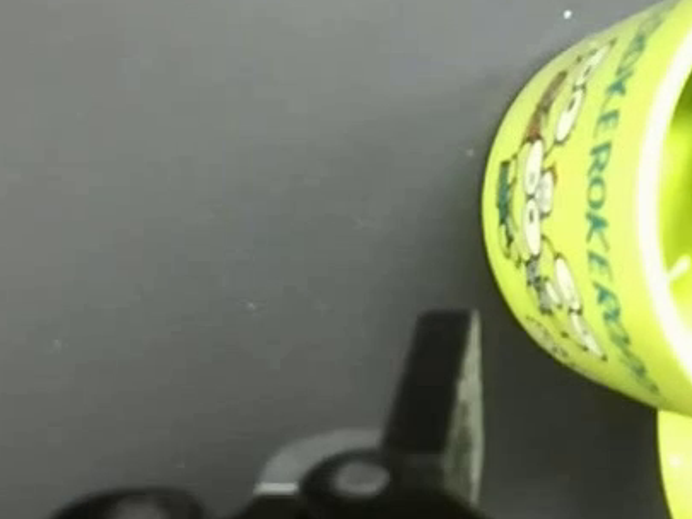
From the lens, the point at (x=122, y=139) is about twenty-six centimetres away.
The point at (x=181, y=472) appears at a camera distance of twenty-six centimetres.
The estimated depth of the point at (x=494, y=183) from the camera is twenty-six centimetres.
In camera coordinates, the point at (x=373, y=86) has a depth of twenty-seven centimetres.
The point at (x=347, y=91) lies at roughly twenty-seven centimetres from the camera.
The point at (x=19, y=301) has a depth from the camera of twenty-six centimetres.
